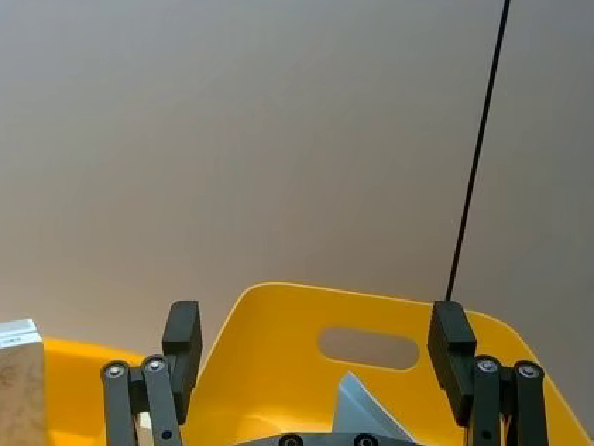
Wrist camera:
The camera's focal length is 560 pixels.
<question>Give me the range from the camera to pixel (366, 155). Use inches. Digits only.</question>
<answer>17.0</answer>
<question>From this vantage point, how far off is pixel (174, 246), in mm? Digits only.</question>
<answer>462</answer>
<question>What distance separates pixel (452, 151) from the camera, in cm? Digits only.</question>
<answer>42.6</answer>
